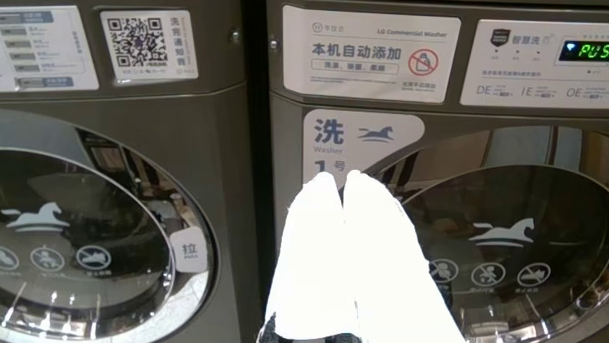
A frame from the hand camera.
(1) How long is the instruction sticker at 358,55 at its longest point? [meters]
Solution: 0.195 m
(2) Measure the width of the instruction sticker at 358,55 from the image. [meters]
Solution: 0.101 m
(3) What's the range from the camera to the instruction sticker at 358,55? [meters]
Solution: 0.622 m
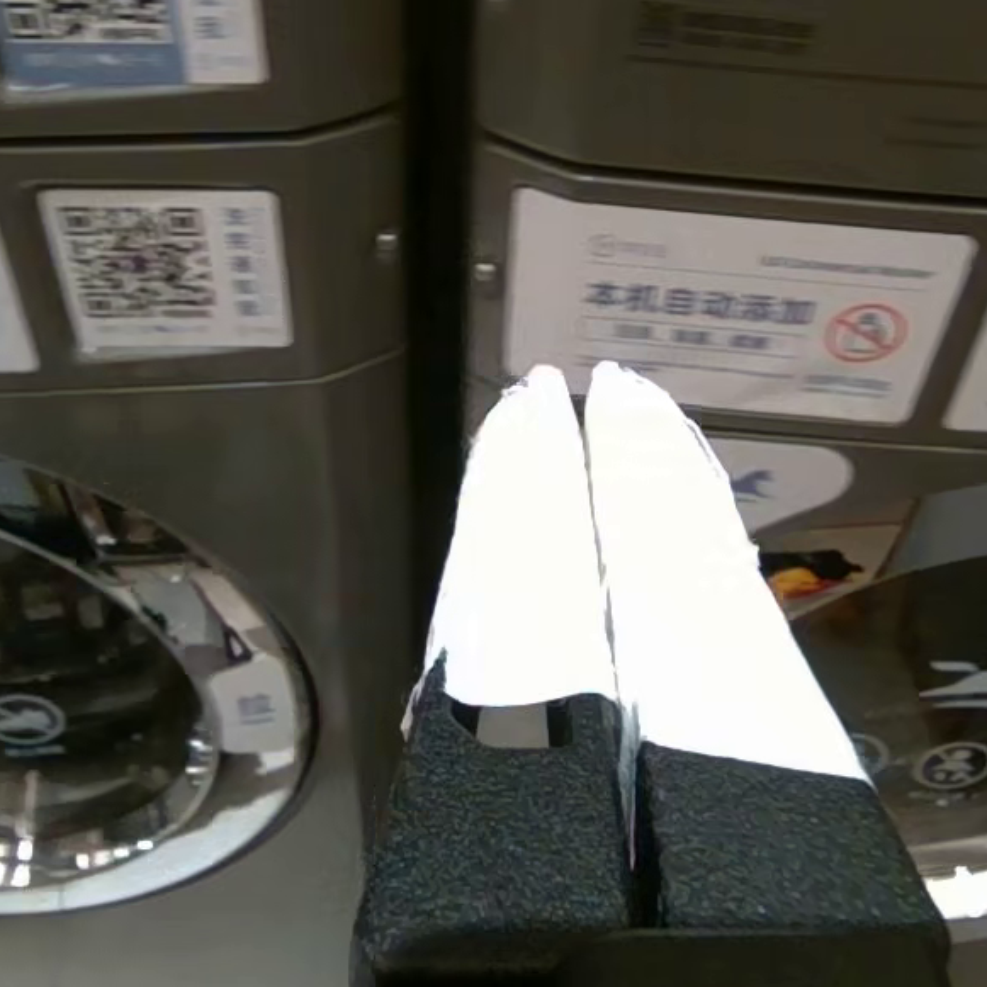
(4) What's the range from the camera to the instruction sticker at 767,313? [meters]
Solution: 0.499 m
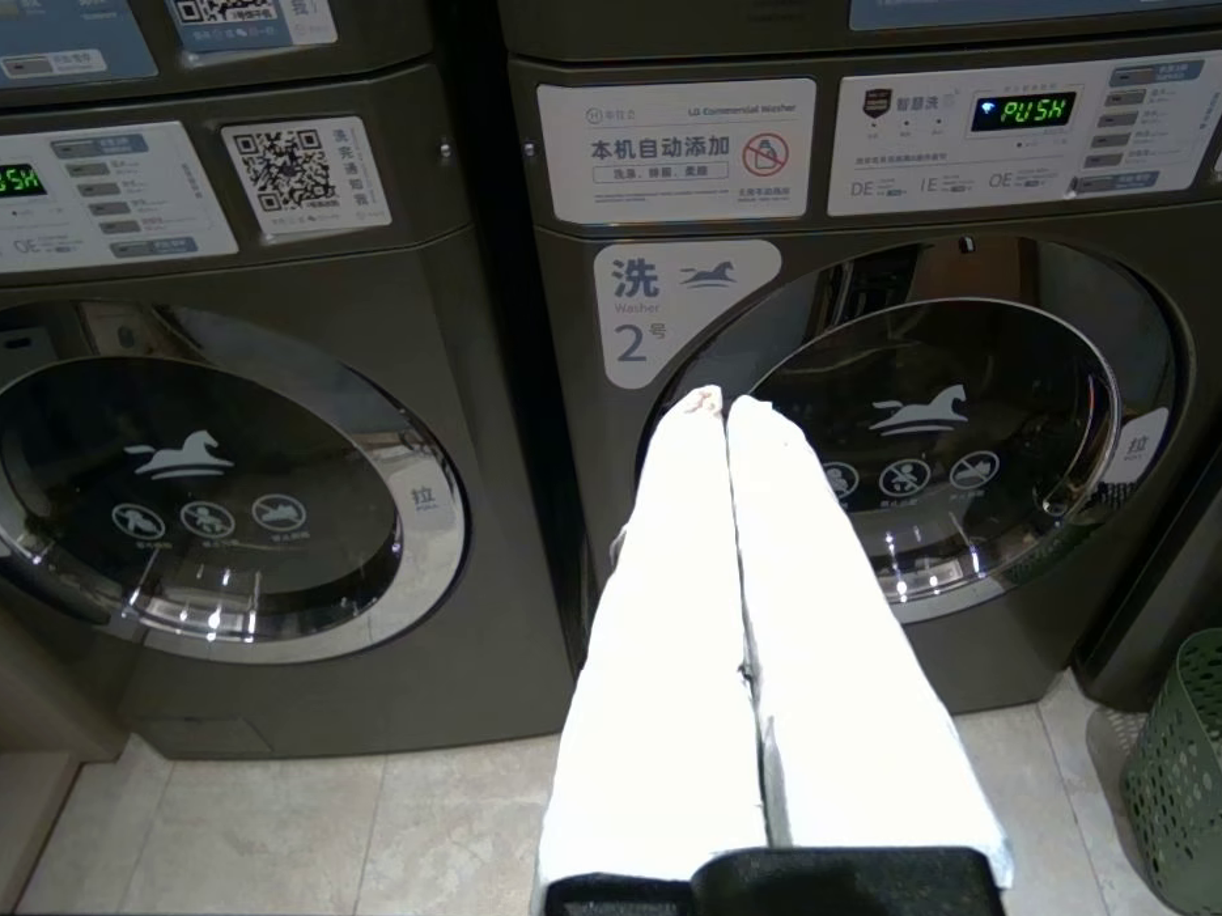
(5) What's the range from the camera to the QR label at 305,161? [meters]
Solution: 0.629 m
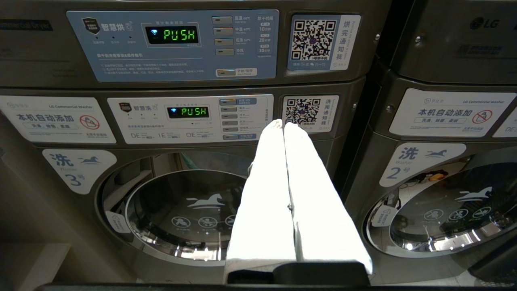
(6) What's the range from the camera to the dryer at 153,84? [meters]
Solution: 0.429 m
